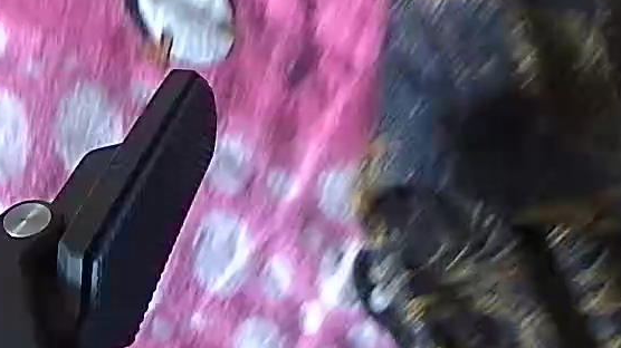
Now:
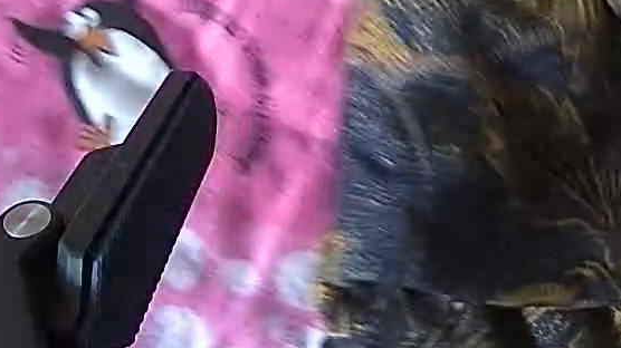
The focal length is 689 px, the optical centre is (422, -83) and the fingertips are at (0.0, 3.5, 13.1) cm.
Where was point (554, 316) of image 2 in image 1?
[578, 237]
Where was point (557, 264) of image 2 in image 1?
[581, 187]
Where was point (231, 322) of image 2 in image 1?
[272, 229]
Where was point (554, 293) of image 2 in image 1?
[578, 215]
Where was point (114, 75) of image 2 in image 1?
out of view
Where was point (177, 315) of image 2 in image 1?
[221, 220]
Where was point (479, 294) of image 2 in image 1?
[508, 210]
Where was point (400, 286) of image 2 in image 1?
[434, 195]
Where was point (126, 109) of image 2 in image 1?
[180, 27]
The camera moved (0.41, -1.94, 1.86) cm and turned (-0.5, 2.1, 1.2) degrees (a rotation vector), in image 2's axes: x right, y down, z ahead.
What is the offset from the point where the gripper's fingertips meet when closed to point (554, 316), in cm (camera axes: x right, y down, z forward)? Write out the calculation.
Match in image 1: (578, 237)
Lens distortion: too large to triangulate
Depth by eye ≈ 16.5 cm
Right of the camera ≈ 3.6 cm
Down from the camera ≈ 11.0 cm
Offset = (right, down, depth) - fingertips = (3.6, 11.0, 16.5) - (0.0, 3.5, 13.1) = (3.6, 7.5, 3.4) cm
Between the fingers? no
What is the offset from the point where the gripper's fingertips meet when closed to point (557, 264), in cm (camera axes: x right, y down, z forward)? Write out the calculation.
Match in image 1: (581, 187)
Lens distortion: too large to triangulate
Depth by eye ≈ 16.7 cm
Right of the camera ≈ 3.7 cm
Down from the camera ≈ 9.4 cm
Offset = (right, down, depth) - fingertips = (3.7, 9.4, 16.7) - (0.0, 3.5, 13.1) = (3.7, 5.9, 3.6) cm
Between the fingers? no
